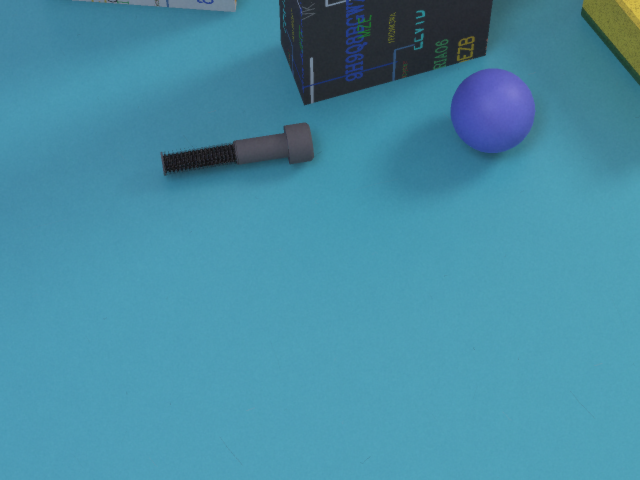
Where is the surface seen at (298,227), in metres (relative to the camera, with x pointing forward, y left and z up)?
(0.884, 0.010, 0.006)

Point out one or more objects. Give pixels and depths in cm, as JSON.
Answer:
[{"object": "ball", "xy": [492, 110], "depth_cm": 87.1}]

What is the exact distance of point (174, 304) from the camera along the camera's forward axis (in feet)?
2.839

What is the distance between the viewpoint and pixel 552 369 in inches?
33.42

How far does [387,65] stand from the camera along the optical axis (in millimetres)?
907

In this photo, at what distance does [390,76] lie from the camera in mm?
917

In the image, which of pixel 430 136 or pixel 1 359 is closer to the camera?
pixel 1 359

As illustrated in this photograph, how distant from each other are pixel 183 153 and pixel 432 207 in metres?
0.120

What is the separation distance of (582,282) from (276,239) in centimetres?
14.3

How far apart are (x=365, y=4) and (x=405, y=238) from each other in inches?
4.36

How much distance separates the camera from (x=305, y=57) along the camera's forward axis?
34.60 inches

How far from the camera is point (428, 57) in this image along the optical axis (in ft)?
2.995

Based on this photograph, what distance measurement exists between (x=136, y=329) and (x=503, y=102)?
0.198m

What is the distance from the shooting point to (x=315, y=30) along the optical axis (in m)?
0.862

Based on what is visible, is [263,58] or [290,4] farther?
[263,58]

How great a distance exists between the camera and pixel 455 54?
91.8 centimetres

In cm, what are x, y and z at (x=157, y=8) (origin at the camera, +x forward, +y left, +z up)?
(94.3, 8.1, 11.6)

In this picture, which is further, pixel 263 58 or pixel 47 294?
pixel 263 58
